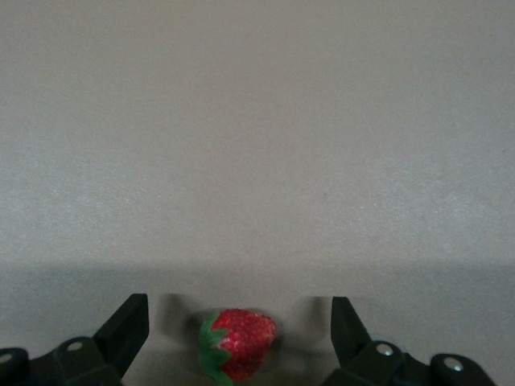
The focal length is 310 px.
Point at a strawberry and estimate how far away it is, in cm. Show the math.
Position in the image: (236, 338)
Endpoints: (200, 329), (262, 360)
Size in the image = √((262 - 200)² + (360 - 329)²) = 69 px
True size ≈ 3.1 cm
Distance = focal length · true size / size in the image = 310 · 3.1 / 69 = 13.9 cm
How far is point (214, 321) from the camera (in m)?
0.144
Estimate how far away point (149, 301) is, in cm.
15.5
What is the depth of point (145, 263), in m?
0.159
